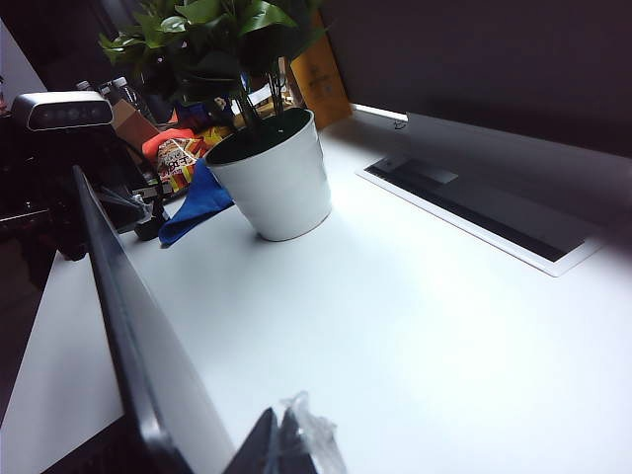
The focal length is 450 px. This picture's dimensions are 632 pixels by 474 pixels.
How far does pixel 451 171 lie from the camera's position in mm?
617

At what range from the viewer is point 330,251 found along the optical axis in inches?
22.13

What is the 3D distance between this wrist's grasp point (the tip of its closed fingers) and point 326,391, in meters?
0.30

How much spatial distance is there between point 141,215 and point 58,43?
2278 mm

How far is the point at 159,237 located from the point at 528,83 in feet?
1.82

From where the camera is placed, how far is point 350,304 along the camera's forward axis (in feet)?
1.53

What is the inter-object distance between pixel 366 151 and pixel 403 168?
0.12 metres

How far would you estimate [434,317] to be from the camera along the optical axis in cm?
40.8

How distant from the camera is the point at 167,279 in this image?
0.64m

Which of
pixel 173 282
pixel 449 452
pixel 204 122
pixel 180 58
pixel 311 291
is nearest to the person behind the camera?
pixel 449 452

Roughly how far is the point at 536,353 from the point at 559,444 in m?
0.07

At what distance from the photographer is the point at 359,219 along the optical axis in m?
0.60

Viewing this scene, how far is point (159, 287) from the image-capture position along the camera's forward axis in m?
0.63

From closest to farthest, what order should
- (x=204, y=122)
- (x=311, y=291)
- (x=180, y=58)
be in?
(x=180, y=58), (x=311, y=291), (x=204, y=122)

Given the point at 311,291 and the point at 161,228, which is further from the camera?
the point at 161,228

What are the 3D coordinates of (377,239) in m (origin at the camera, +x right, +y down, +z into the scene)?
(0.068, 0.005, 0.547)

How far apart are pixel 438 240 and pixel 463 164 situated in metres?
0.17

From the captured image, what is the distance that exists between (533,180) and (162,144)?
0.62 meters

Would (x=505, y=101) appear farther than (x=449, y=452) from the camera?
Yes

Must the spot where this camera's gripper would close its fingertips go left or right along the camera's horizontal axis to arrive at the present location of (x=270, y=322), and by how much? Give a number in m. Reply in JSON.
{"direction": "left", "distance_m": 0.047}

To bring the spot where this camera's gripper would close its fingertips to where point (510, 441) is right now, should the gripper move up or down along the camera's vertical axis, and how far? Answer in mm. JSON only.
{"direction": "down", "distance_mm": 96}

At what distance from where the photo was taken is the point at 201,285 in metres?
0.59

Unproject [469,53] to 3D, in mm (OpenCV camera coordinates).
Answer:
(187, -230, 571)

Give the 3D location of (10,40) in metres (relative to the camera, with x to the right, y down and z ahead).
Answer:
(-1.438, -0.900, 2.065)

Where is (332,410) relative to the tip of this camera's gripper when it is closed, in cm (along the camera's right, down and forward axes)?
(1.7, 10.3, 26.5)

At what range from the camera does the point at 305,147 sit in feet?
1.65

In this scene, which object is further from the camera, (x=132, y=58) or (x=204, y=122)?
(x=204, y=122)
